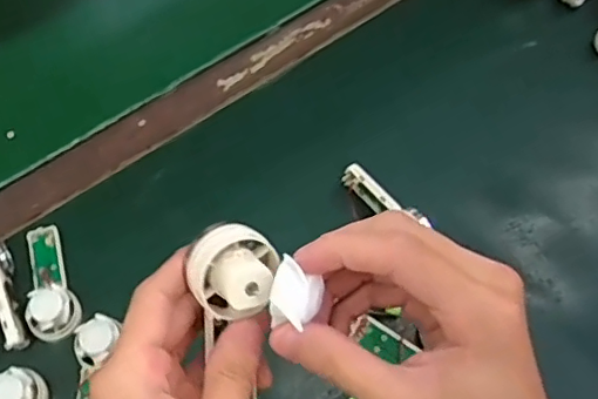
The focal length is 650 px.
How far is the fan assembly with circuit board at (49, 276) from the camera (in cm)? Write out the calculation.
Opposite edges: (29, 231), (60, 340)
True size ≈ 8.9 cm
Apparent size = √((60 − 29)² + (340 − 231)²) = 113 px
Distance from the camera = focal length × true size / apparent size = 650 × 8.9 / 113 = 51.2 cm
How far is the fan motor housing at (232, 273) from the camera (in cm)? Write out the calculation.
Opposite edges: (231, 223), (231, 322)
True size ≈ 4.3 cm
Apparent size = 322 − 223 = 99 px
Distance from the camera = focal length × true size / apparent size = 650 × 4.3 / 99 = 28.2 cm
